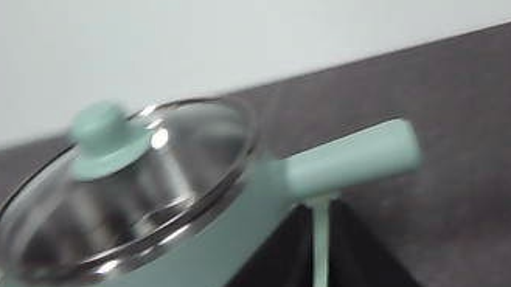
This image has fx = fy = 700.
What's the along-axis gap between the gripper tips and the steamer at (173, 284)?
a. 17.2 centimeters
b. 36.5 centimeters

a.

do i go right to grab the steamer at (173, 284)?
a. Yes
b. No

b.

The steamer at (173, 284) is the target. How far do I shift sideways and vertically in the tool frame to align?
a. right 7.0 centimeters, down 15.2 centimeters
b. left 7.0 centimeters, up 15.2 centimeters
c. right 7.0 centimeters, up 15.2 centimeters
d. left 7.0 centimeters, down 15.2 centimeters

d.

